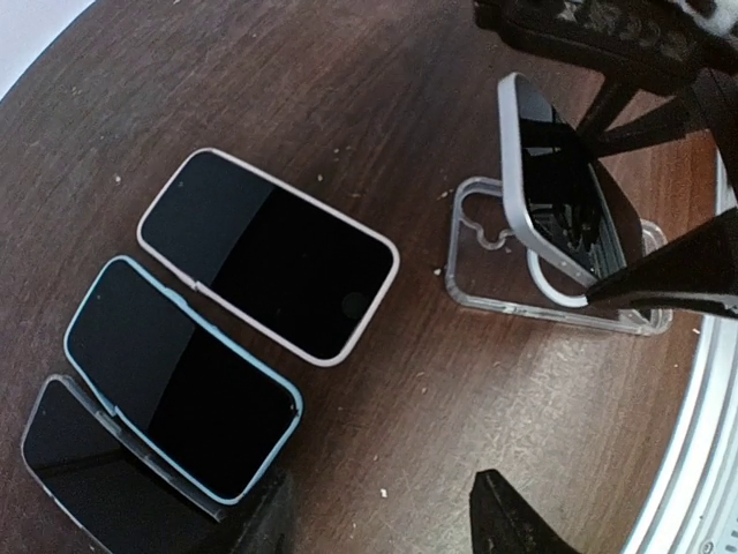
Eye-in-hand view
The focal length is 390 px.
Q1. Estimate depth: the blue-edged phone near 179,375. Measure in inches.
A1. about 7.2 inches

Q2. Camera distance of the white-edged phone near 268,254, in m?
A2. about 0.202 metres

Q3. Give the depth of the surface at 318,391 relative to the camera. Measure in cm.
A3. about 19.5 centimetres

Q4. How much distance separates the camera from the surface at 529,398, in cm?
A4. about 19.5 centimetres

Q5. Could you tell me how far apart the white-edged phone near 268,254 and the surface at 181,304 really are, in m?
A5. about 0.056 metres

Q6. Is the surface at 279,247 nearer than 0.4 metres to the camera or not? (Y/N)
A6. Y

